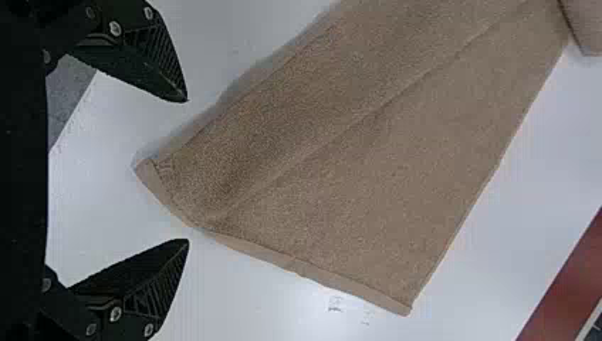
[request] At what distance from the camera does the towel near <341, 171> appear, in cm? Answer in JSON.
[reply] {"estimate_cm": 29.3}
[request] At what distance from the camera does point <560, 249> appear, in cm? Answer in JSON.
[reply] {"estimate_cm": 43.7}
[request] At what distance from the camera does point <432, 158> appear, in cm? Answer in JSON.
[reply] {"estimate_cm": 32.8}
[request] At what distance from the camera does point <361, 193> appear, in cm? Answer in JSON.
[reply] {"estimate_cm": 30.7}
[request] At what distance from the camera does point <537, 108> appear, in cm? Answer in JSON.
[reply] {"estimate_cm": 36.5}
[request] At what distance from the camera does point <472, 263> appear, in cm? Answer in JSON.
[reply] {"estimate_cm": 38.4}
